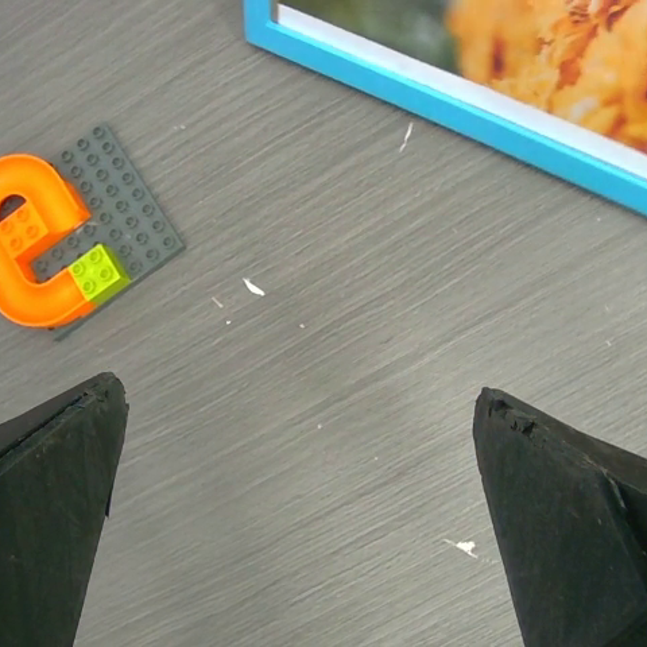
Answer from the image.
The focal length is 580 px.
Should I tell a person facing the camera to turn to their right from the orange curved toy block near (3, 243) to find the grey studded baseplate near (131, 225)?
1: no
2: yes
1
Moving a pointer rightward across the image, is the grey studded baseplate near (131, 225) reached after the orange curved toy block near (3, 243)?
1: no
2: yes
2
If I add a logo on one half, which half makes it overlap the small green brick near (99, 272), left or right?
1: left
2: right
1
